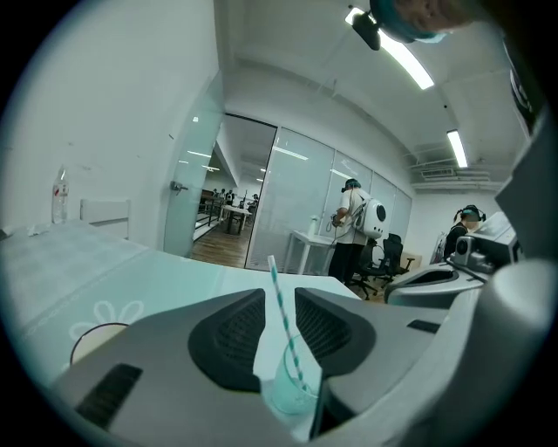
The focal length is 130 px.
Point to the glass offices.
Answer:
(296, 209)

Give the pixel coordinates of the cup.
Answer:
[291, 393]

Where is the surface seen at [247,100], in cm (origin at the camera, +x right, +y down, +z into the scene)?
(-50.5, -195.7, 164.4)

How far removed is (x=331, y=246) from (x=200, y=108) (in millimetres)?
2142

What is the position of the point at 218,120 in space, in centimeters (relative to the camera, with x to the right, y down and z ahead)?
(-84.0, -141.7, 147.8)

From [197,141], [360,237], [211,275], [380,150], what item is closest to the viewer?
[211,275]

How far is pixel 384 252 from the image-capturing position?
231.0 cm

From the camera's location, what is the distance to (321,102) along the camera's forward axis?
1928 millimetres

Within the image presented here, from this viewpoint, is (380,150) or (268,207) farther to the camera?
(380,150)

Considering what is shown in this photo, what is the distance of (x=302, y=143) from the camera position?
1.98 meters

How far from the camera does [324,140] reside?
6.761 feet

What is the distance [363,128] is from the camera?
2.23 metres

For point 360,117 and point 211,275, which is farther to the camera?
point 360,117

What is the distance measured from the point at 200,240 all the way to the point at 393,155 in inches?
205.53

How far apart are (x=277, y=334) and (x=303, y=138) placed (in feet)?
7.99

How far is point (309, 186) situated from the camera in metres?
2.10

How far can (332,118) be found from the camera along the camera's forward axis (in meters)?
2.03

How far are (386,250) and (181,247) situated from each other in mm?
3561

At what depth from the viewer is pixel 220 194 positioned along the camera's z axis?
3649mm
